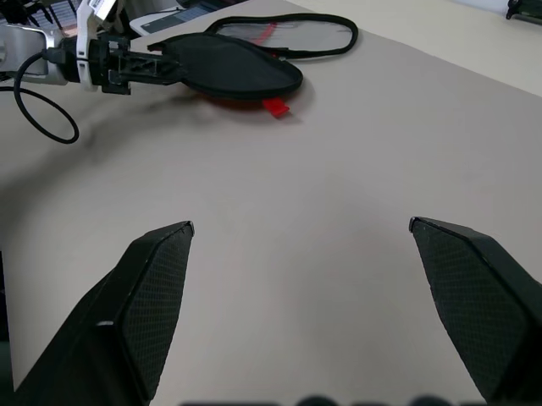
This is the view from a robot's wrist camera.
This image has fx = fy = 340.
Query: closest to cam between pixel [158, 321] and pixel [42, 172]?
Result: pixel [158, 321]
Query: Going by depth from the camera, is pixel [470, 348] the nearer one relative to pixel [102, 30]? True or false?
Result: true
Query: Tell me how far it is between pixel [309, 90] and pixel [470, 348]. Report lengths in centimetres. Digits only.
Result: 42.5
Query: depth of pixel [17, 216]
Report lengths in centimetres. Digits only.
Result: 33.8
Query: Q: distance between pixel [240, 119] and pixel [158, 321] in centimetres? Digits only.
Result: 37.0
Query: Where along the depth axis is pixel [309, 90], counting from the camera in centimetres? Digits only.
Result: 45.5
Query: Could you work out the distance between pixel [42, 172] and pixel [17, 216] in centimetres? Digits only.
Result: 6.6
